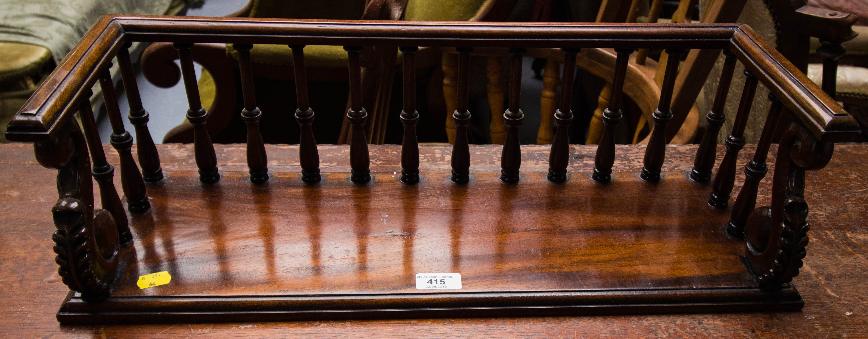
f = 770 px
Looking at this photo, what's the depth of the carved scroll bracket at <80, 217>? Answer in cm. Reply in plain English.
Around 50.3cm.
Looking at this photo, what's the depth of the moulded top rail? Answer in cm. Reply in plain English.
Around 57.9cm.
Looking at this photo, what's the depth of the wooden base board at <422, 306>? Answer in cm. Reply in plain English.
Around 54.7cm.
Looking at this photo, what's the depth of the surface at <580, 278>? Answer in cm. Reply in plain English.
Around 56.4cm.
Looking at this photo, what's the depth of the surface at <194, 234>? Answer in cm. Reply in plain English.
Around 60.5cm.
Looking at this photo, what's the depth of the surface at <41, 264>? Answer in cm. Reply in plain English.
Around 58.2cm.
